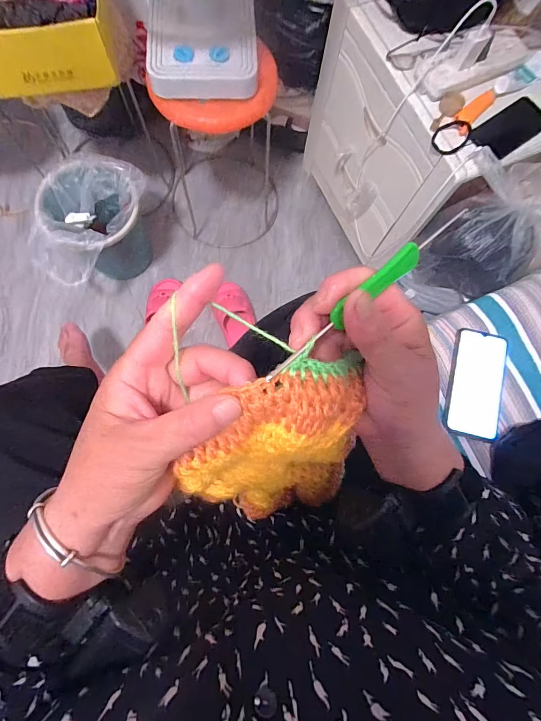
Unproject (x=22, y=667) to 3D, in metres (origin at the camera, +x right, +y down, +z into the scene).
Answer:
(-0.139, 0.172, 0.193)

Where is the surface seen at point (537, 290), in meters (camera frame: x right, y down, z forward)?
(0.444, -0.116, 0.573)

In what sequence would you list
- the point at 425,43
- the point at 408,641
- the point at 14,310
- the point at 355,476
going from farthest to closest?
the point at 14,310 > the point at 425,43 > the point at 355,476 > the point at 408,641

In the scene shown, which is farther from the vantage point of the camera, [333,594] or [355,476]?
[355,476]

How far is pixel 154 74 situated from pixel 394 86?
0.501 m

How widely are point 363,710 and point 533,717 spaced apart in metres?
0.078

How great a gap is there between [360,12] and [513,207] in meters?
0.548

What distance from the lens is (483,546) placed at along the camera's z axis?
248 mm

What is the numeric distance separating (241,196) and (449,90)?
2.248 ft

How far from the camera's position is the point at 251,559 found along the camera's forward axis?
314mm

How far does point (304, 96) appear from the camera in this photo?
1.052 meters

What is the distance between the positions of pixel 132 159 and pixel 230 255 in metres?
0.535

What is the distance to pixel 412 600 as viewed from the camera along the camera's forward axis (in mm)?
255

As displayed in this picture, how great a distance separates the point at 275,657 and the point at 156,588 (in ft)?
0.277

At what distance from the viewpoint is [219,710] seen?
0.162m

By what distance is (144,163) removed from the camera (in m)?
1.218

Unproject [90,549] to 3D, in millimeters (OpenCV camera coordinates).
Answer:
(-99, 104, 190)

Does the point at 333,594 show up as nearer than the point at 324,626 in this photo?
No

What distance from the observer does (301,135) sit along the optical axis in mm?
1187

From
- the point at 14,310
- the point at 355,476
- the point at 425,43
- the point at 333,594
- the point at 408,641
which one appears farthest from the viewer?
the point at 14,310

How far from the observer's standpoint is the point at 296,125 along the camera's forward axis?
1.130 metres

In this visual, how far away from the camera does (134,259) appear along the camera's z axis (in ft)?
3.514

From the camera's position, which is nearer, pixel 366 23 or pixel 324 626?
pixel 324 626
